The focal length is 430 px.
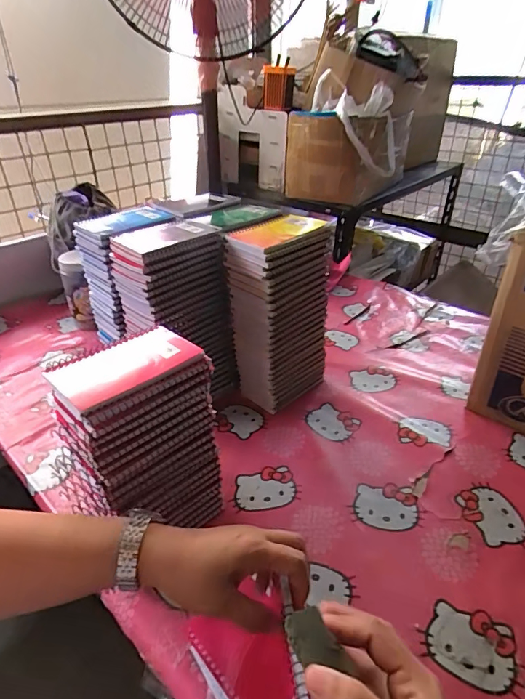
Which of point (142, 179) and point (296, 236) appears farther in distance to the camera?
point (142, 179)

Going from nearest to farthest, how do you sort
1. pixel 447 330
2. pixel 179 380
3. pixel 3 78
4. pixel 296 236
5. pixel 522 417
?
pixel 179 380, pixel 296 236, pixel 522 417, pixel 447 330, pixel 3 78

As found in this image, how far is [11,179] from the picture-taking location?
979mm

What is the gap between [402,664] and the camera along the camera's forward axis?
259 mm

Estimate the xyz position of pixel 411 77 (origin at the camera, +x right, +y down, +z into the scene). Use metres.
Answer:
(0.334, -0.609, 0.961)

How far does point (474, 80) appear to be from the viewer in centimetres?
154.5

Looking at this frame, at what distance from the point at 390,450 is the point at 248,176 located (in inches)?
41.13

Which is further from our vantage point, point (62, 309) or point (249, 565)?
point (62, 309)

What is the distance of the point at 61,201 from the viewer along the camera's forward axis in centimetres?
93.3

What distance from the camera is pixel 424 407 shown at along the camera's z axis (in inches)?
27.92

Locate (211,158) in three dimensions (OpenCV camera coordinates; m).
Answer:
(-0.138, -0.522, 1.176)

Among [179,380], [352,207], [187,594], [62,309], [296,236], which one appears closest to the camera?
[187,594]

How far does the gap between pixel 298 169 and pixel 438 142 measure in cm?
78.2

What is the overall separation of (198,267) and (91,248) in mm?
165

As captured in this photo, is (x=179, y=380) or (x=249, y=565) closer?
(x=249, y=565)

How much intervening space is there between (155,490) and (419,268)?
5.390 ft

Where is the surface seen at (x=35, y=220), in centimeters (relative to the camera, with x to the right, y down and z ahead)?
(-55.4, -31.5, 104.9)

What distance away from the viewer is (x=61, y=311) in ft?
3.34

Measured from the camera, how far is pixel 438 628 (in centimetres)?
43.4

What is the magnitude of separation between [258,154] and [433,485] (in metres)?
1.06

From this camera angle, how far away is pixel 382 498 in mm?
569

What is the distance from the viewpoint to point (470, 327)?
93.0 cm

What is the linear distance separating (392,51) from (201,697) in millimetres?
1316
